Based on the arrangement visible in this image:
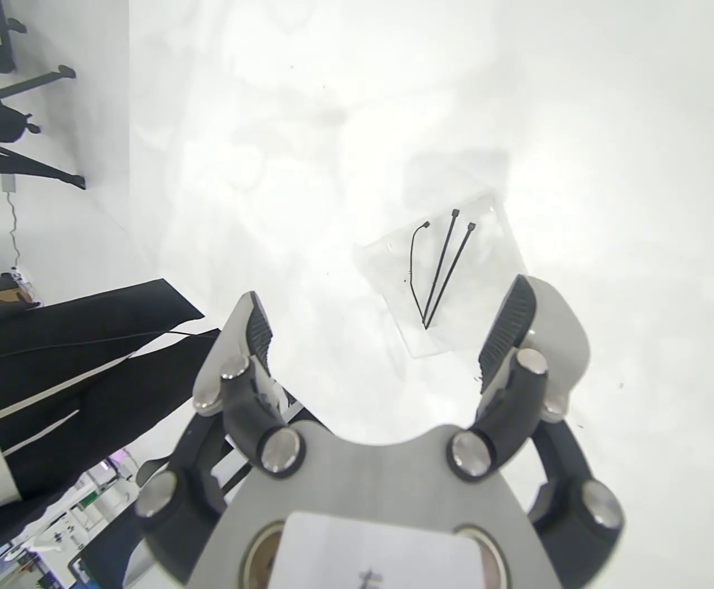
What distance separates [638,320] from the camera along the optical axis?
0.514ft

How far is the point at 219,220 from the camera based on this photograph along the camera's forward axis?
0.279 meters

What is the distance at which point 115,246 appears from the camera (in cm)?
172.6

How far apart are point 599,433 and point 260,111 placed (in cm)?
37.8

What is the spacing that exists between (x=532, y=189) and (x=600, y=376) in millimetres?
139

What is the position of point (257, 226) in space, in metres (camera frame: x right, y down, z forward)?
(-0.127, -0.051, 0.259)

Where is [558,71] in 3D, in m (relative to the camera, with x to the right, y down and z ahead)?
(0.100, -0.113, 0.138)

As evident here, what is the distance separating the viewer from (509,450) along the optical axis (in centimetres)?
6.2

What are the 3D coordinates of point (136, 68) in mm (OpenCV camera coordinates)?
(-255, -218, 261)

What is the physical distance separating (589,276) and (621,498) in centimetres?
18.6

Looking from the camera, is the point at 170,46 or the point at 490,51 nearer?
the point at 490,51

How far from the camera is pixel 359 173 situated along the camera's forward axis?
0.654 feet

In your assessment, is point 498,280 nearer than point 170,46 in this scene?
Yes

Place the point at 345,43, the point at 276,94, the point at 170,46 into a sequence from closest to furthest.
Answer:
the point at 345,43 < the point at 276,94 < the point at 170,46

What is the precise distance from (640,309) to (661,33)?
0.146 metres

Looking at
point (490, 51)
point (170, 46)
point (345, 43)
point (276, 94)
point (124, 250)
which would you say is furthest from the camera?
point (124, 250)

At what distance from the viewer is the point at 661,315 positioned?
15.1cm

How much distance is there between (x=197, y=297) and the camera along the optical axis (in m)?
0.340

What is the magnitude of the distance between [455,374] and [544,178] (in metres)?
0.166

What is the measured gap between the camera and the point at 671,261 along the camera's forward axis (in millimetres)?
142

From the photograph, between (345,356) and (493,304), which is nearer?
(493,304)

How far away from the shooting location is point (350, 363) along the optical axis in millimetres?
267

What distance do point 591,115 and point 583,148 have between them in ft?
0.054
